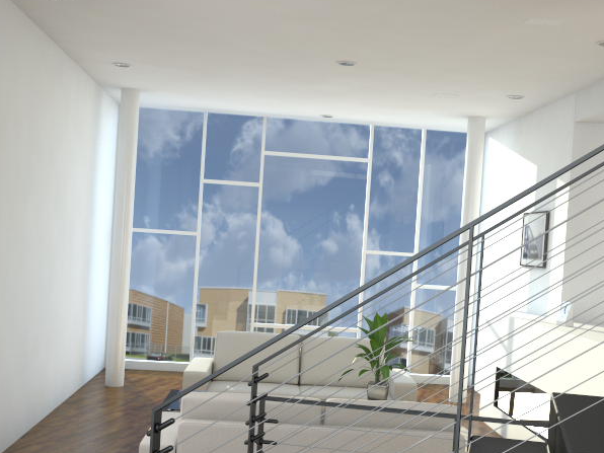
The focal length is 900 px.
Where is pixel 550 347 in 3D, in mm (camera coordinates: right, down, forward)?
(1491, 722, 5290)

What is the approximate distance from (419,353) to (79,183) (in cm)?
360

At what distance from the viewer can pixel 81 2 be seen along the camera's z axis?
15.4 ft

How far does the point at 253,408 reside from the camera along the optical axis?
10.00 feet

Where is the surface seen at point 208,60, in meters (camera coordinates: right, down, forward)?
(-0.60, -1.07, 5.94)

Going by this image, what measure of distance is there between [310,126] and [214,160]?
0.95 metres

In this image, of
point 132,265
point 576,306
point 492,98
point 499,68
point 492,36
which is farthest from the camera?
point 132,265

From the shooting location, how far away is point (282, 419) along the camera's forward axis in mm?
4009

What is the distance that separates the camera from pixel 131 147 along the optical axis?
289 inches

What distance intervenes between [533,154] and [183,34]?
3040 millimetres

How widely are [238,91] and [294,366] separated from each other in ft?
7.17

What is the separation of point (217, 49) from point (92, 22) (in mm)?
790

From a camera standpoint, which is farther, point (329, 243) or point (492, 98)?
point (329, 243)

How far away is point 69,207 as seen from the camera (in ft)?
21.1

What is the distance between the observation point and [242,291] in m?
8.41

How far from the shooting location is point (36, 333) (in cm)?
565

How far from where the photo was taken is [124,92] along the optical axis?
7.34 metres

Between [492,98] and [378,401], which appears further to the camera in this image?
[492,98]

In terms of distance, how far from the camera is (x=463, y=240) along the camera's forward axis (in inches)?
294

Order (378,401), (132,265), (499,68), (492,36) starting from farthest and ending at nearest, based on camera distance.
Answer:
(132,265) → (499,68) → (492,36) → (378,401)

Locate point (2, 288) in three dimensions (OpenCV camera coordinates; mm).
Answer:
(-1586, 331, 4841)

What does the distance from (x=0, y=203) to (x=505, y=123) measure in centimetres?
453

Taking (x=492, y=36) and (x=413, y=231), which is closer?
(x=492, y=36)
